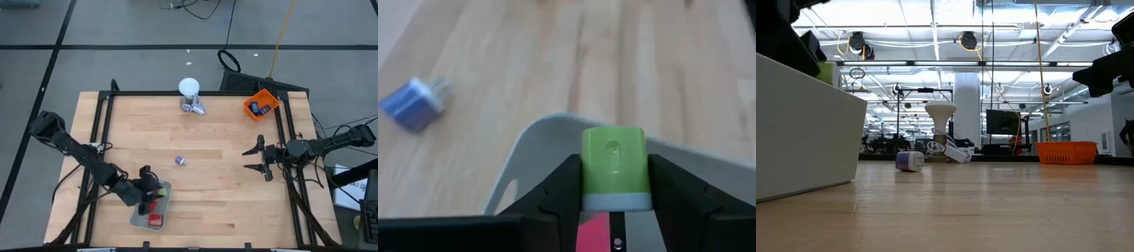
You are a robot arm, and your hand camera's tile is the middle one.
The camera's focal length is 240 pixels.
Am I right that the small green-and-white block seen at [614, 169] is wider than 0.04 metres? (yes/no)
No
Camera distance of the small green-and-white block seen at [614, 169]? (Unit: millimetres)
Approx. 90 millimetres
